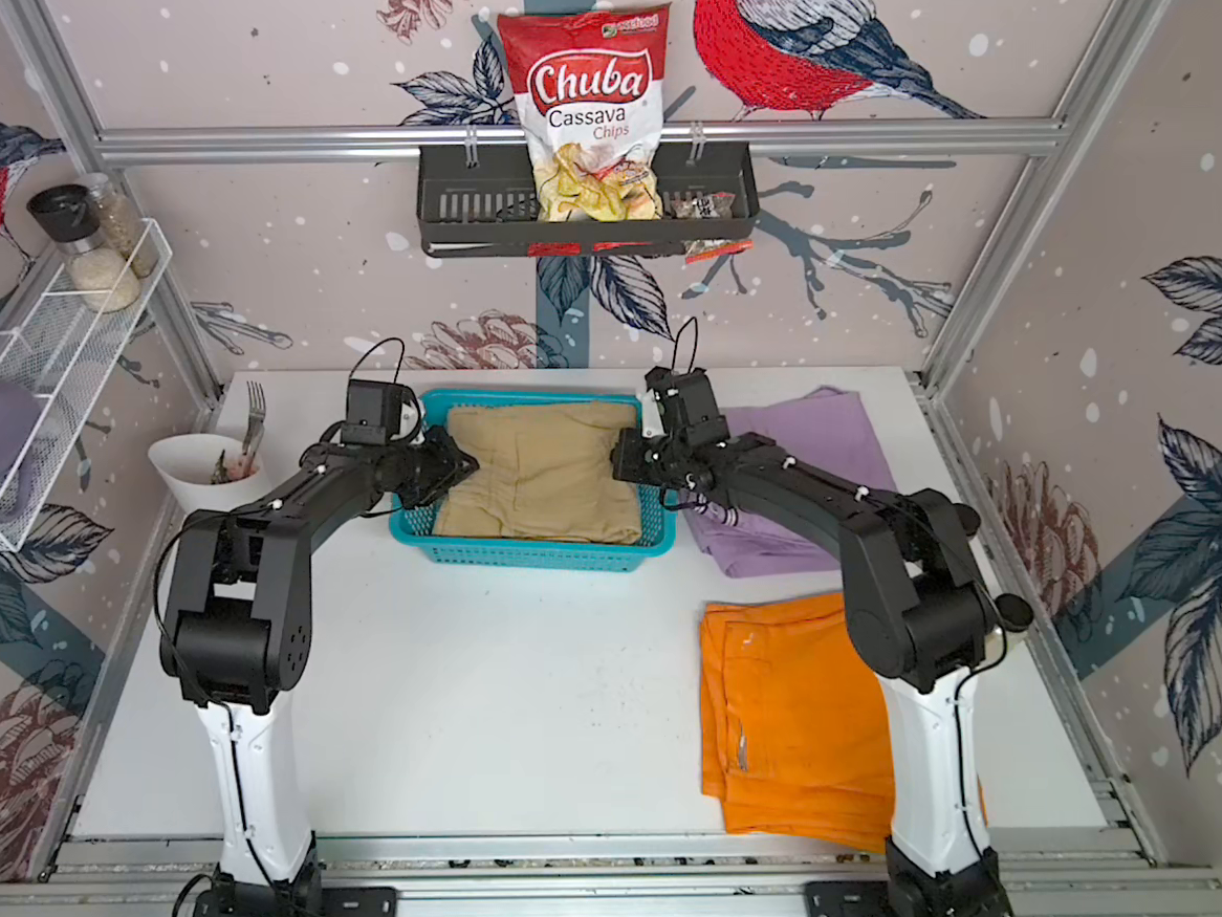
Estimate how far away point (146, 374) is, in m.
1.111
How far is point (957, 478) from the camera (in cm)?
113.7
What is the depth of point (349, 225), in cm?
108.2
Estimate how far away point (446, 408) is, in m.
1.068
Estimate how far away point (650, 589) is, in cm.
99.8
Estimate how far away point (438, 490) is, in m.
0.934
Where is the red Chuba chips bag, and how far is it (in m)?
(596, 142), 0.854 m
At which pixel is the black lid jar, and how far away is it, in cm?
(72, 226), 79.5 cm
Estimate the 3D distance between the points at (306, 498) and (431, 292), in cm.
57.8
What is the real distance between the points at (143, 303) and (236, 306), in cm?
30.2
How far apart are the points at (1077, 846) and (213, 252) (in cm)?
130.9
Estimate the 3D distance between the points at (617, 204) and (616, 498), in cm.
35.6
